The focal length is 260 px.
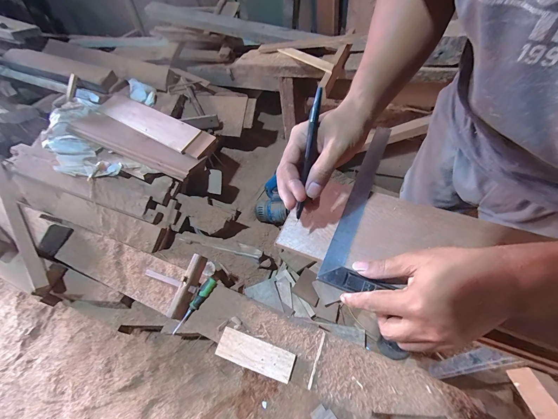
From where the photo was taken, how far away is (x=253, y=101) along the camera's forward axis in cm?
125.5

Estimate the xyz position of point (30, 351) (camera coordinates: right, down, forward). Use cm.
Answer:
(-99.6, 57.0, 103.5)

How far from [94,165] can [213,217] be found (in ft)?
1.715

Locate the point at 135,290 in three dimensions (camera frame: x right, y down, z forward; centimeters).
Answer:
(-47.3, 26.5, 84.7)

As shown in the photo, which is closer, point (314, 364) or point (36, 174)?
point (314, 364)

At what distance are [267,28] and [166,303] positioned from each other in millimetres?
1172

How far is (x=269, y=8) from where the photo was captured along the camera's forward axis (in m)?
1.572

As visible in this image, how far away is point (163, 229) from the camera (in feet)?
3.252

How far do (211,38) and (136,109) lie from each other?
0.491 m

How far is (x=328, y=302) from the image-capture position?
103.1 centimetres

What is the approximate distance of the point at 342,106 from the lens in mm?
322

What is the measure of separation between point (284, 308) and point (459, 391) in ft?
1.843

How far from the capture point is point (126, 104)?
48.77 inches

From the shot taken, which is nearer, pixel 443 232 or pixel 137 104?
pixel 443 232

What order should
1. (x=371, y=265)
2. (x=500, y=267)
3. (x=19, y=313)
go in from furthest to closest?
(x=19, y=313) → (x=371, y=265) → (x=500, y=267)

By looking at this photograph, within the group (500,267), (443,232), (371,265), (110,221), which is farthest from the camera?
(110,221)

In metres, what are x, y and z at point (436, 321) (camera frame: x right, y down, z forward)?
(0.140, 0.100, 0.229)

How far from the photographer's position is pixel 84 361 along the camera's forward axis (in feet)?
3.230

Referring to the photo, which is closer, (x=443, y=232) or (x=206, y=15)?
(x=443, y=232)

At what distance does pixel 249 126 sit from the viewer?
1.250m

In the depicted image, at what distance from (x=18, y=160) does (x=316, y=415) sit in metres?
1.514

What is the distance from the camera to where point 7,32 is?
117.7 centimetres

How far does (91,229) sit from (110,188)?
0.172 meters
